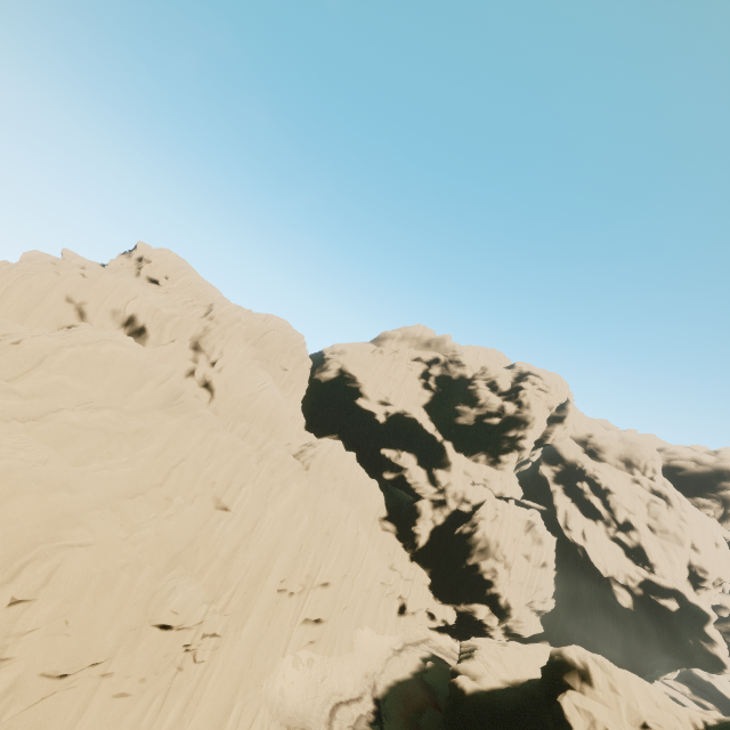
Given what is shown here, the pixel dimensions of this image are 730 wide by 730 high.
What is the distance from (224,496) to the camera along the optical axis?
24234 millimetres

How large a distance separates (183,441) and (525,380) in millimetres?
48376

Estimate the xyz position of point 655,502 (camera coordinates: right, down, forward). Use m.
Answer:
(46.90, 22.21, 58.97)

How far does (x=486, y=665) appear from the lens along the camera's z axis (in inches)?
1062

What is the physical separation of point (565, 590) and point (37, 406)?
62.2 metres

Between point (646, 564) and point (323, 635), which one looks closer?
point (323, 635)

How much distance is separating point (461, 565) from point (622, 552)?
26596 millimetres

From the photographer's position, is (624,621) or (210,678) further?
(624,621)

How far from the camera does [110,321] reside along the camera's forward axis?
35188 mm

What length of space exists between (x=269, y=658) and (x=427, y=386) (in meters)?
43.4

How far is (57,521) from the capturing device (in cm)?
1246

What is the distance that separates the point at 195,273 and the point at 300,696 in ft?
161

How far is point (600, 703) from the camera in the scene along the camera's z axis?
19469 millimetres

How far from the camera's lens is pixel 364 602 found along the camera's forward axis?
34812mm

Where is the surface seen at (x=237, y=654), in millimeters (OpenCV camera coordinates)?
(-7061, 16054, 20266)

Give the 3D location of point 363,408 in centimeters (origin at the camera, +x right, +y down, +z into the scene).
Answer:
(-26, 667, 5547)

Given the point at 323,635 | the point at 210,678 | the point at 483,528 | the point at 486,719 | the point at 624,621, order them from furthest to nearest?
1. the point at 624,621
2. the point at 483,528
3. the point at 323,635
4. the point at 486,719
5. the point at 210,678

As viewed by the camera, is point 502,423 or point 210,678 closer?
point 210,678

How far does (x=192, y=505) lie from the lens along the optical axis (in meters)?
22.8

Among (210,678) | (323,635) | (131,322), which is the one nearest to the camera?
(210,678)

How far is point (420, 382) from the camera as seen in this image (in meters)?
61.0

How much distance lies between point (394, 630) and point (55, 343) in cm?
3895

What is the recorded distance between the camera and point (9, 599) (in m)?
10.8
